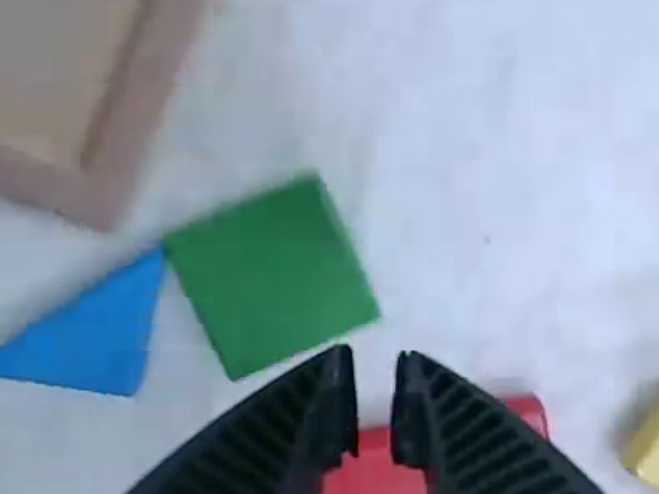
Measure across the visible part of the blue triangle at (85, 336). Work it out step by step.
True size: about 2.4 cm
Edge pixels: (65, 304), (122, 396)
Size in pixels = sqrt((122 - 65)^2 + (396 - 304)^2) = 108 px
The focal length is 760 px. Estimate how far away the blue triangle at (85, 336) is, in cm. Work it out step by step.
Distance = focal length * true size / size in pixels = 760 * 2.4 / 108 = 16.9 cm
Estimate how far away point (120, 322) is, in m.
0.165
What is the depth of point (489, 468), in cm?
10.0
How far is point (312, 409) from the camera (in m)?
0.112
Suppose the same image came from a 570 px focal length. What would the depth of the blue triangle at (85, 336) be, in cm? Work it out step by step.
Distance = focal length * true size / size in pixels = 570 * 2.4 / 108 = 12.7 cm
